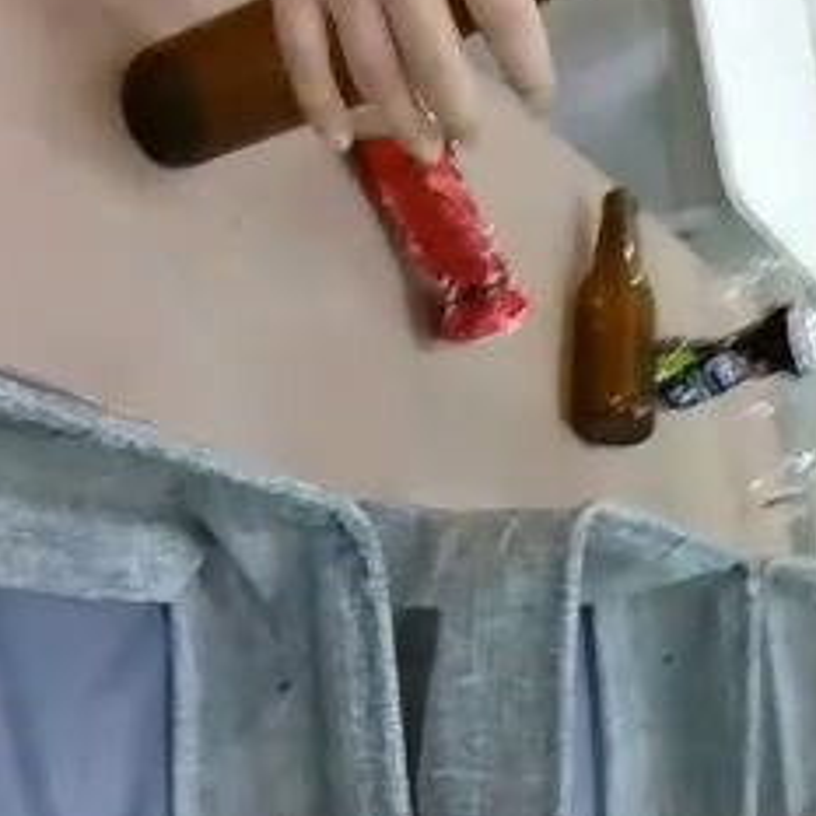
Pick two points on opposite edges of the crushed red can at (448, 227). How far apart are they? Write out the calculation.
Actual size ≈ 4.6 cm
Opposite edges: (401, 251), (483, 211)
Size in the image = √((483 - 401)² + (251 - 211)²) = 91 px
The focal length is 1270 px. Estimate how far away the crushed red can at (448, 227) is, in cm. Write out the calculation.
Distance = focal length · actual size / size in the image = 1270 · 4.6 / 91 = 64.2 cm
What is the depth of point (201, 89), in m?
0.442
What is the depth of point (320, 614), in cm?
44.7
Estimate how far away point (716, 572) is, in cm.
73.4
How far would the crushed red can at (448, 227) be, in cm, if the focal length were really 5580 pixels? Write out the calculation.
Distance = focal length · actual size / size in the image = 5580 · 4.6 / 91 = 282.1 cm
